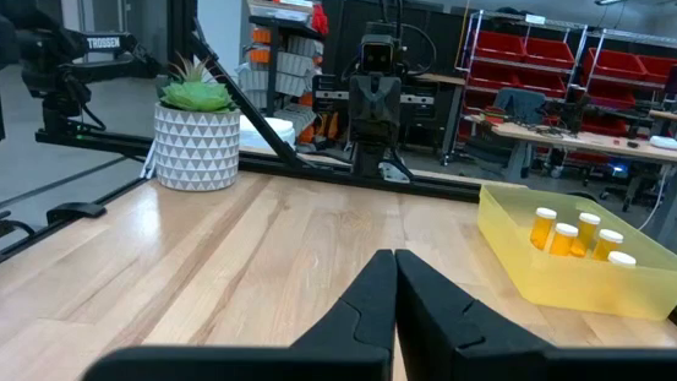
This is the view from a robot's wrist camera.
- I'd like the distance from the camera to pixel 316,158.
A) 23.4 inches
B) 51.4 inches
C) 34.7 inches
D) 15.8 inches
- C) 34.7 inches
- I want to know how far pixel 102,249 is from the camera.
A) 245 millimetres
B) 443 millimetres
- B) 443 millimetres
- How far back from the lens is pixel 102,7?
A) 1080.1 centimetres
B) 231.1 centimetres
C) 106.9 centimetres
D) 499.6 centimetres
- D) 499.6 centimetres
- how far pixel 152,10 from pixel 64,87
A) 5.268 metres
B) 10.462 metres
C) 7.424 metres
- A) 5.268 metres
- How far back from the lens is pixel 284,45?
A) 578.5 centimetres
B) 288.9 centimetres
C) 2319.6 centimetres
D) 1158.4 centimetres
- B) 288.9 centimetres
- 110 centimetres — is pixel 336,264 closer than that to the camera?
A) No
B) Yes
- B) Yes
